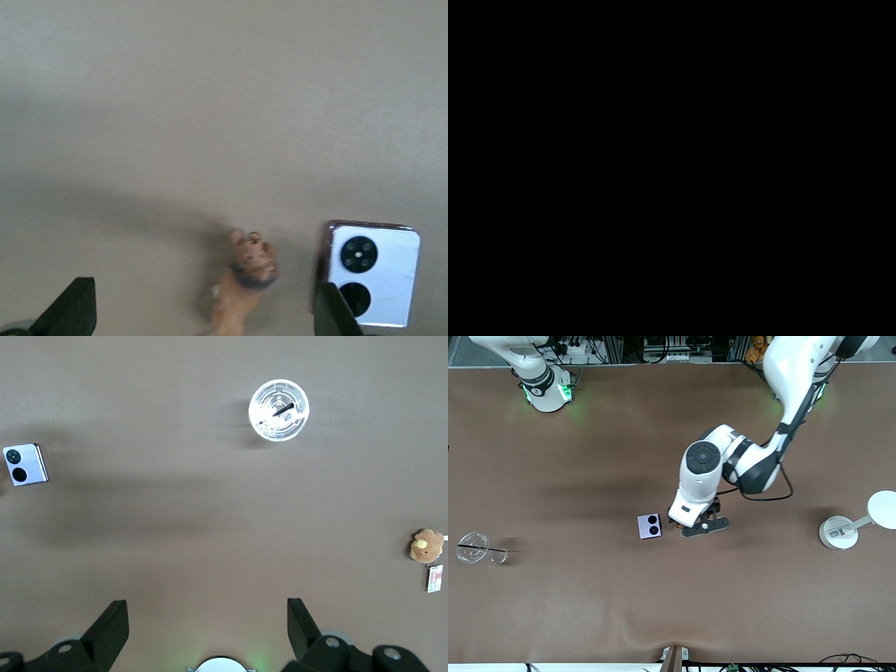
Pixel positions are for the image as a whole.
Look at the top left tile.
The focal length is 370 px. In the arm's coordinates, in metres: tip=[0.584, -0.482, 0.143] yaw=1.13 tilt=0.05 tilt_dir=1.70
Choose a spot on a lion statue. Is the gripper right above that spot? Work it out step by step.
Lion statue: pixel (241, 288)
Going straight down, the gripper lands at: (210, 226)
Offset right in the picture ≈ 0.021 m
Offset up in the picture ≈ -0.030 m
Picture right, in the arm's axes = (cos(yaw), sin(yaw)) = (cos(1.13), sin(1.13)) = (0.427, 0.904)
Picture up, in the arm's axes = (-sin(yaw), cos(yaw)) = (-0.904, 0.427)
Move = offset right × picture right + offset up × picture up = 0.021 × (0.427, 0.904) + (-0.030) × (-0.904, 0.427) = (0.036, 0.006) m
Target = tip + move = (0.584, -0.482) + (0.036, 0.006) = (0.620, -0.476) m
Distance to move = √(0.036² + 0.006²) = 0.036 m
Lined up (within 0.02 m)? 0.036 ≥ 0.02, so no
